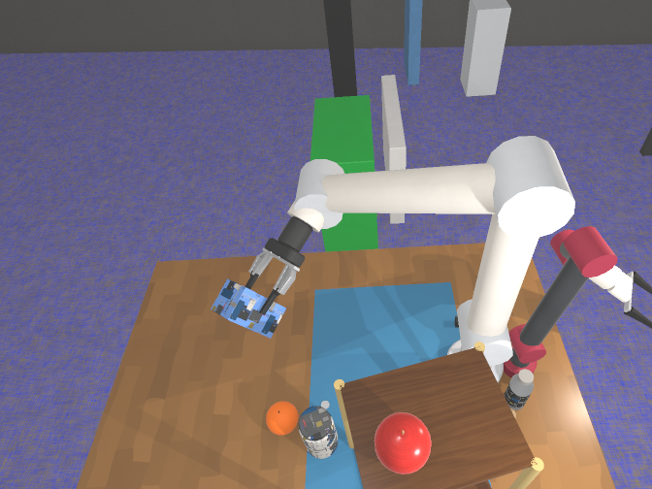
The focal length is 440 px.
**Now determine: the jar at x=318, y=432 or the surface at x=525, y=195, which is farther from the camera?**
jar at x=318, y=432

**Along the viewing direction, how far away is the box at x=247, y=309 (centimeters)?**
86.1

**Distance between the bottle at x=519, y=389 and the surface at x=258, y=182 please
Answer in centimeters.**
223.6

